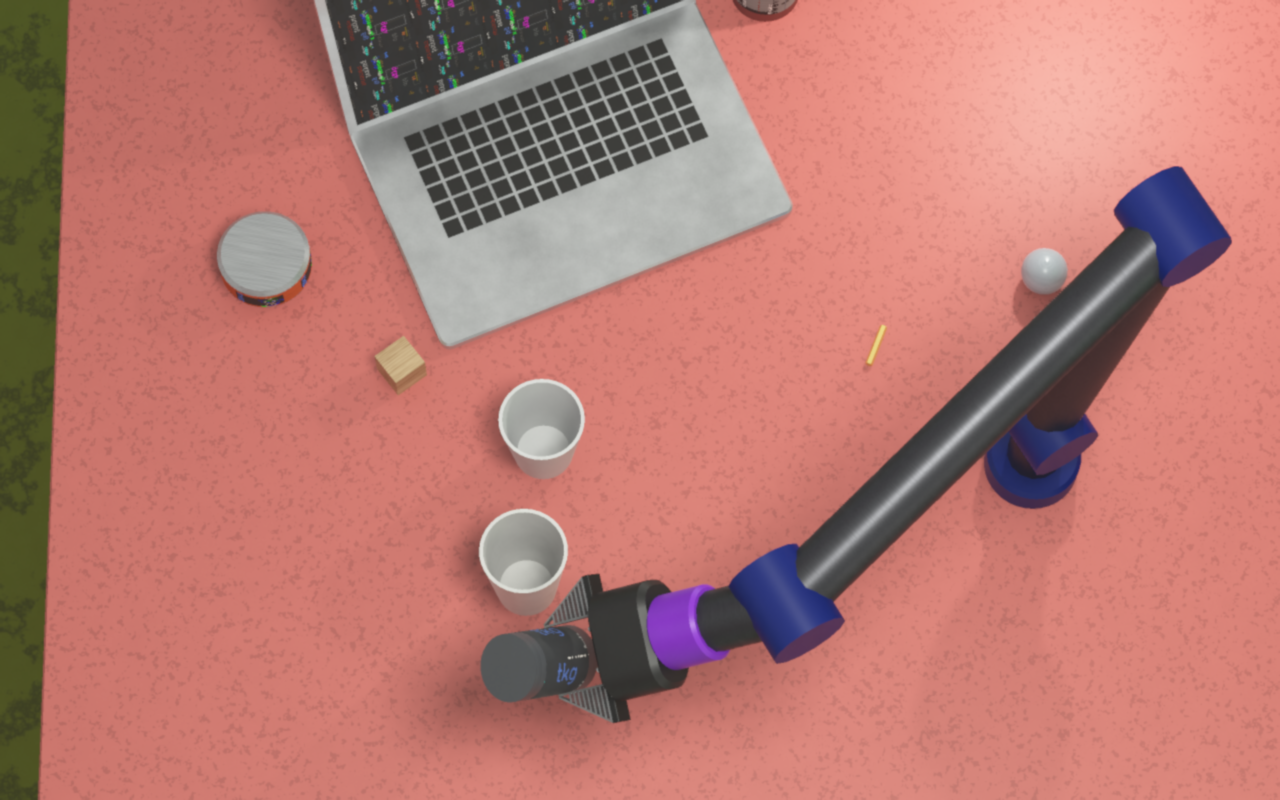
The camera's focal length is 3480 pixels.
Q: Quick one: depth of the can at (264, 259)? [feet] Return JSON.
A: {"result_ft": 10.5}
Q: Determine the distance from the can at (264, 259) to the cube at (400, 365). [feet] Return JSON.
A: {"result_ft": 0.5}
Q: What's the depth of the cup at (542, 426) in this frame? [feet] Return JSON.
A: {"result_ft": 10.4}
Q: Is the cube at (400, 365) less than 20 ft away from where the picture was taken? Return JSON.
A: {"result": true}
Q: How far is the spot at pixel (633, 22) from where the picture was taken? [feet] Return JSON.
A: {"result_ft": 10.8}
